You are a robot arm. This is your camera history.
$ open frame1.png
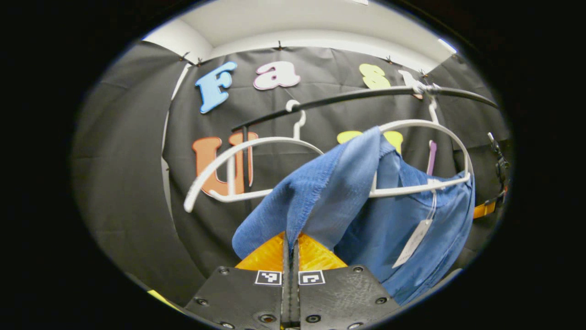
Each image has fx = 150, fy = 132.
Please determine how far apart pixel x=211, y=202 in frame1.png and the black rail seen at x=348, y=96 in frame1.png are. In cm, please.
61.6 cm.
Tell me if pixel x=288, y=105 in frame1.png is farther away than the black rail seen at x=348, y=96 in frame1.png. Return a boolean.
True
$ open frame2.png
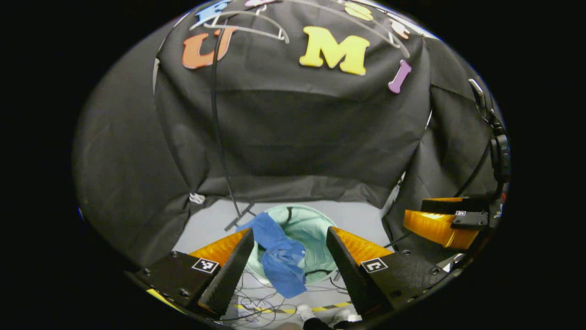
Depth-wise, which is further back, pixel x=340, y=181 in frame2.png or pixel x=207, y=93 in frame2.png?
Pixel x=340, y=181 in frame2.png.
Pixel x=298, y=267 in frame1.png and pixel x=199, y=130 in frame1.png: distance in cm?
67.5 cm.
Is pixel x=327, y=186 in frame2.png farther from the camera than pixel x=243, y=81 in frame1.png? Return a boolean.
True
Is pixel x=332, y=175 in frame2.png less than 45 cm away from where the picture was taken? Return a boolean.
False
